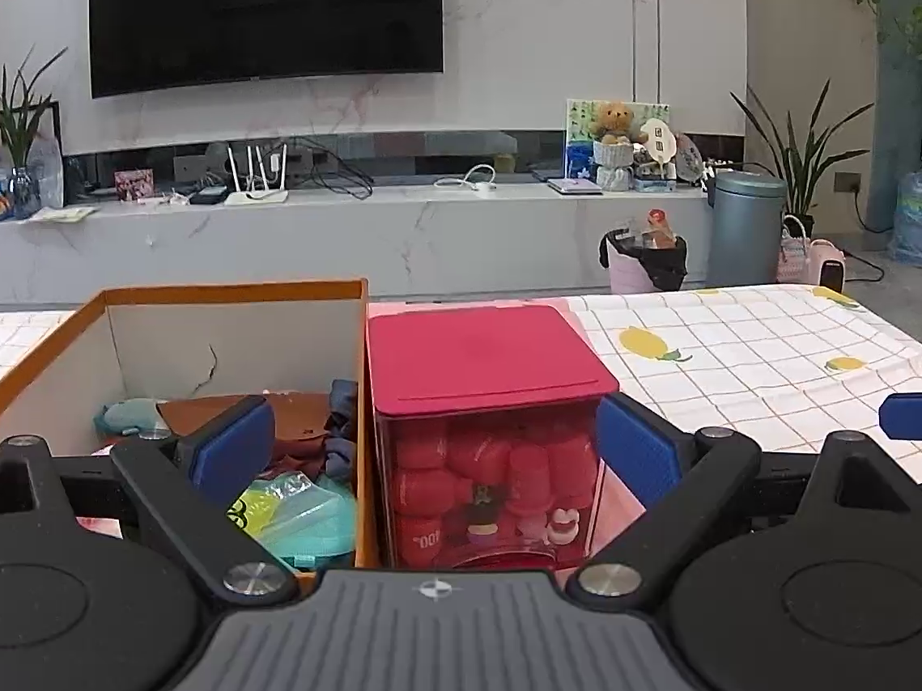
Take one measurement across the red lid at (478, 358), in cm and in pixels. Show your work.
Actual size ≈ 11.8 cm
Endpoints: (370, 367), (591, 349)
Size in pixels = √((591 - 370)² + (367 - 349)²) = 222 px
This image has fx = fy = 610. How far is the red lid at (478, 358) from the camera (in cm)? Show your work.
Depth = focal length · actual size / size in pixels = 610 · 11.8 / 222 = 32.4 cm
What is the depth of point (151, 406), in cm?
39.4
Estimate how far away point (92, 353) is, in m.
0.38
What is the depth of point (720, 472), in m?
0.08
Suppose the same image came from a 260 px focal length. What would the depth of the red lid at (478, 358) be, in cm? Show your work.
Depth = focal length · actual size / size in pixels = 260 · 11.8 / 222 = 13.8 cm
